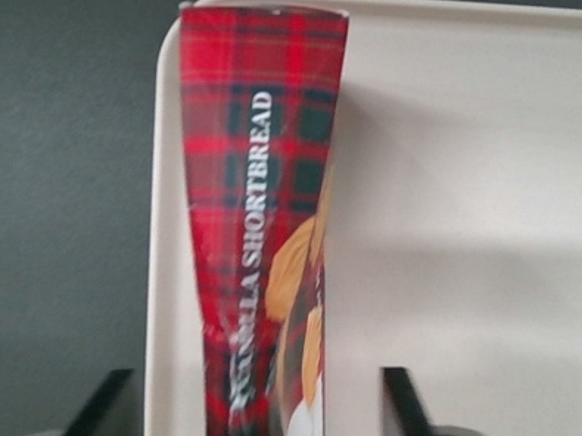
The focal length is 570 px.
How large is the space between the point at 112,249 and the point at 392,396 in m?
0.145

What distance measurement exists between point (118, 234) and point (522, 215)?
0.558 ft

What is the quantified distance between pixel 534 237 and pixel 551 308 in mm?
32

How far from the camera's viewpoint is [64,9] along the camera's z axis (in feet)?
0.761

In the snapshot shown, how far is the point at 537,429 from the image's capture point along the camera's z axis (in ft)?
0.810

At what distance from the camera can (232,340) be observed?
0.132 meters

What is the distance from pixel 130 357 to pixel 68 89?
114 mm

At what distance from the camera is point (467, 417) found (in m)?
0.246

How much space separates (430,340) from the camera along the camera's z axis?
243 mm

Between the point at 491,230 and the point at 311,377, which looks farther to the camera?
the point at 491,230

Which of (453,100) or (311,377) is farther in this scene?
(453,100)

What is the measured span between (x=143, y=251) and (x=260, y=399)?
12.2 centimetres

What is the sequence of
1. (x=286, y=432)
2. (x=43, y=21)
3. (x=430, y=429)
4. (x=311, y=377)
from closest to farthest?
(x=430, y=429)
(x=286, y=432)
(x=311, y=377)
(x=43, y=21)

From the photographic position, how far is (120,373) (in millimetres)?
151

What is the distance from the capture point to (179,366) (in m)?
0.241

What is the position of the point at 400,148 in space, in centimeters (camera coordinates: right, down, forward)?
(4.6, -2.9, 23.8)

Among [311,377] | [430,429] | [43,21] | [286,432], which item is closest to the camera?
[430,429]

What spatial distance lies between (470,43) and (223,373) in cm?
17.5

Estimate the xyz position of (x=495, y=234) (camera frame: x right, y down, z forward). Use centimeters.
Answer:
(8.7, 0.7, 24.1)

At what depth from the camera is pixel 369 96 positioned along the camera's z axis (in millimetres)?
236

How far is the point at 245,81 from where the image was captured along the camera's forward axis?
0.133m

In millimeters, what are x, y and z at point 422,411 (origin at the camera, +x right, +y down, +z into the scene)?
(29, 43, 129)

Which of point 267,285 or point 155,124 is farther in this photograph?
point 155,124
